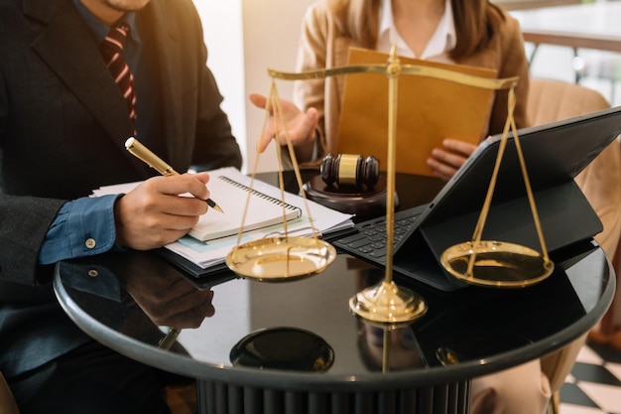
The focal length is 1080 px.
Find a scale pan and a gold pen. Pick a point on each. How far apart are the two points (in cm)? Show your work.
Scale pan: at (496, 264), depth ~ 114.5 cm
Gold pen: at (157, 163), depth ~ 128.2 cm
Difference in the image plane ~ 39.4 cm
Depth difference = 128.2 - 114.5 = 13.7 cm
Straight-line distance = sqrt(difference in the image plane**2 + depth difference**2) = sqrt(39.4**2 + 13.7**2) = 41.7 cm
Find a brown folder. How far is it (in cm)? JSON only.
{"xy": [413, 113], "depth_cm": 160.1}
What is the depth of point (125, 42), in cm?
159.8
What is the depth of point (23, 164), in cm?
145.0
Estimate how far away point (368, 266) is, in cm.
124.0
